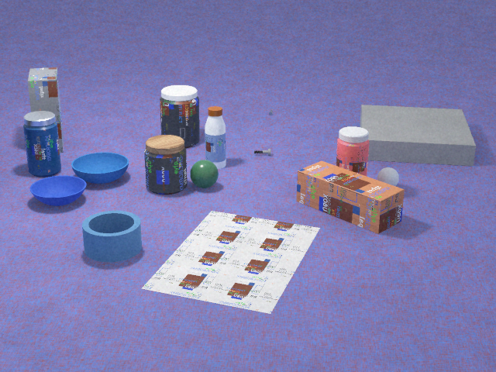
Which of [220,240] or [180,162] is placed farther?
[180,162]

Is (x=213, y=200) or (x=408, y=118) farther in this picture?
(x=408, y=118)

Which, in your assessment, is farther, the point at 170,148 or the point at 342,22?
the point at 342,22

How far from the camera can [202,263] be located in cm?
128.2

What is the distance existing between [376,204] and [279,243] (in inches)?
7.26

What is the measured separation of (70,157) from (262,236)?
1.818ft

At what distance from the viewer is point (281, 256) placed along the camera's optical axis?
1.305 m

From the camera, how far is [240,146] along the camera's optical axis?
177.7 centimetres

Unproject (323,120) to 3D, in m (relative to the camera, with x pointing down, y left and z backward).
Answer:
(-0.164, -0.189, -1.950)

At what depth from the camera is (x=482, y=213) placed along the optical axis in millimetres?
1465

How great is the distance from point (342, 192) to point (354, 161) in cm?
11.1

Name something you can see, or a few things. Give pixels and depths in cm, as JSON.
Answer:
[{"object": "bottle", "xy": [215, 137], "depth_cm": 162.6}]

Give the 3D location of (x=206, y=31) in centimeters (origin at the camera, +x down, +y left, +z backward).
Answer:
(-56.7, 15.2, -286.1)

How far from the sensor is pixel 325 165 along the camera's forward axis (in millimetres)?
1505

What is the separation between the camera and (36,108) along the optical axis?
5.523 feet

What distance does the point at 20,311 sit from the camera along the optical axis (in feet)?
3.764

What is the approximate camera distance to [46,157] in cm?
158.8

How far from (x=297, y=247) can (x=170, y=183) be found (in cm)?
31.9
